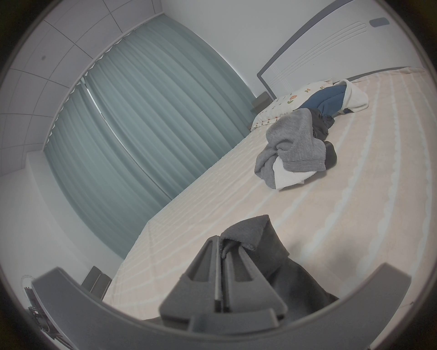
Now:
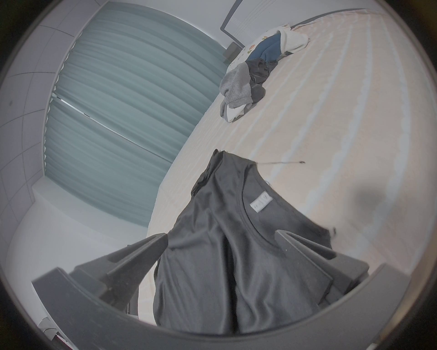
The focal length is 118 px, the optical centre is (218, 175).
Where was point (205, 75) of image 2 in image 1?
[231, 118]
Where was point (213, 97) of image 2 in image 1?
[234, 143]
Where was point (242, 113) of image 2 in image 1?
[302, 182]
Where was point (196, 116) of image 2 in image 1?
[210, 159]
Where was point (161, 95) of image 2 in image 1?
[182, 126]
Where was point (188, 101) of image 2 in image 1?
[206, 140]
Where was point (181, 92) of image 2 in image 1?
[202, 129]
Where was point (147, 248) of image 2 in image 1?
on the gripper
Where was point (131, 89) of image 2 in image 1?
[154, 109]
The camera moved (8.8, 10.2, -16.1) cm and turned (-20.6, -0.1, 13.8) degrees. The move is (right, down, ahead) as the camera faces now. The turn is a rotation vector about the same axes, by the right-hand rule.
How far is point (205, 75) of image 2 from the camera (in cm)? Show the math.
In image 1: (231, 118)
Lens distortion: too large to triangulate
Depth by eye ≈ 118.3 cm
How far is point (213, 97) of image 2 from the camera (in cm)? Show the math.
In image 1: (234, 143)
Lens distortion: too large to triangulate
Depth by eye ≈ 133.8 cm
